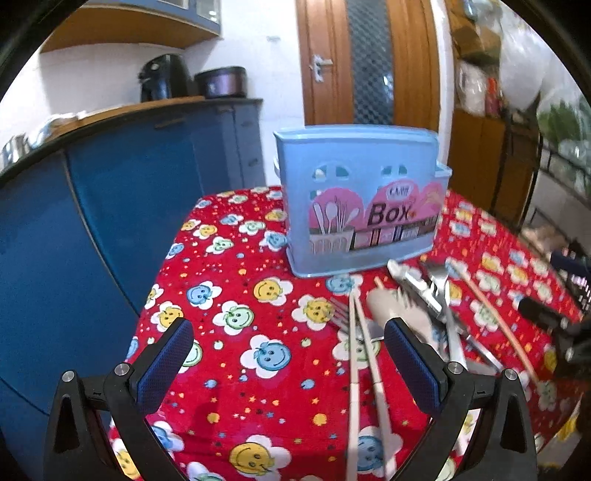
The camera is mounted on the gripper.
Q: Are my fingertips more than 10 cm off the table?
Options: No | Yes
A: No
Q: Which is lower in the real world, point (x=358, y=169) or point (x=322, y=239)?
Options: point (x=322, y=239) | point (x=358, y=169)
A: point (x=322, y=239)
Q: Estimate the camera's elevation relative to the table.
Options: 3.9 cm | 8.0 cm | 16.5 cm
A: 16.5 cm
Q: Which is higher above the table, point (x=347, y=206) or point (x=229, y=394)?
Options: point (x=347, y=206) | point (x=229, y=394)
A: point (x=347, y=206)
